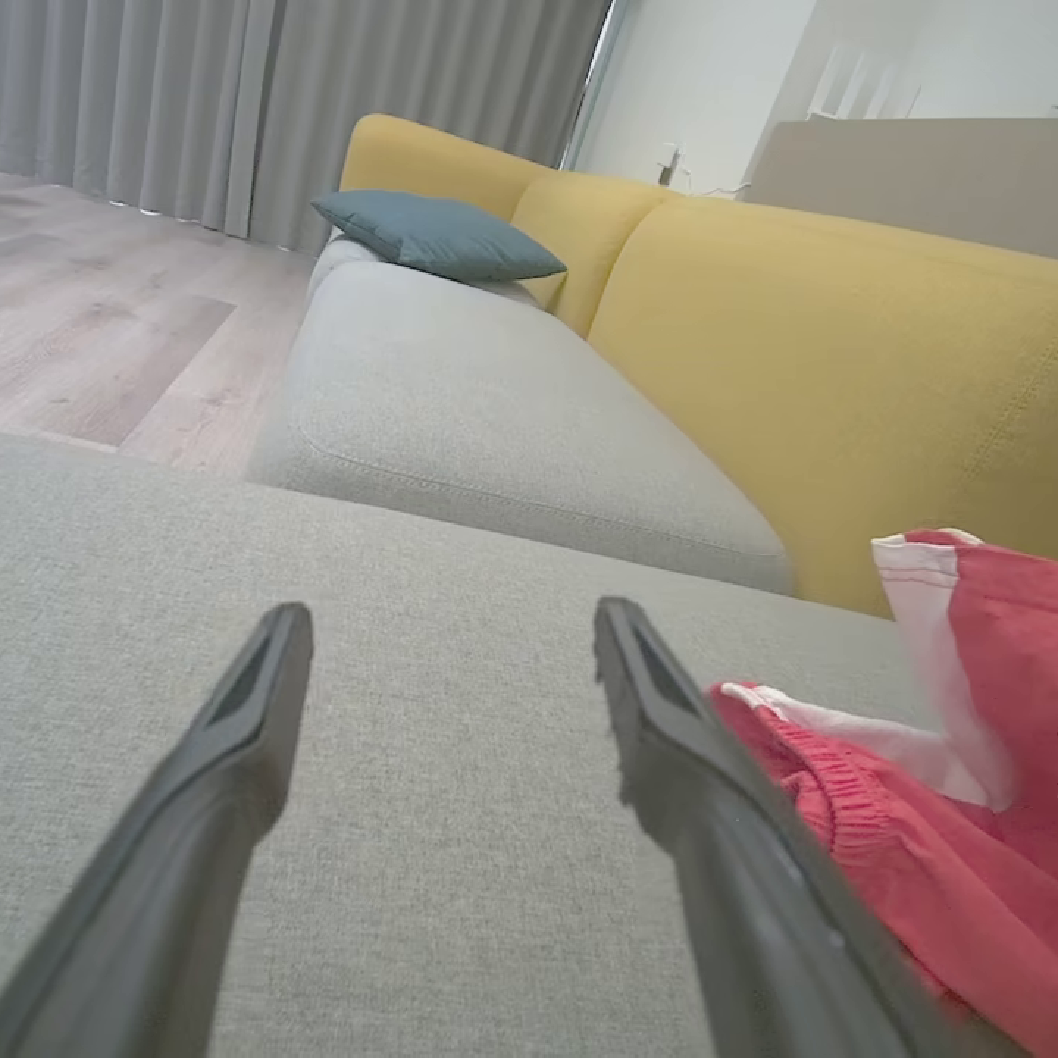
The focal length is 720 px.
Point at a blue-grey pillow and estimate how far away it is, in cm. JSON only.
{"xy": [425, 232], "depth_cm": 161.9}
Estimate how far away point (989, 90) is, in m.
1.393
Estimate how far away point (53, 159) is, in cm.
323.3
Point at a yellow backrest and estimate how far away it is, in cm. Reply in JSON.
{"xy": [914, 379], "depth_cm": 70.6}
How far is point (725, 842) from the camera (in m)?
0.069
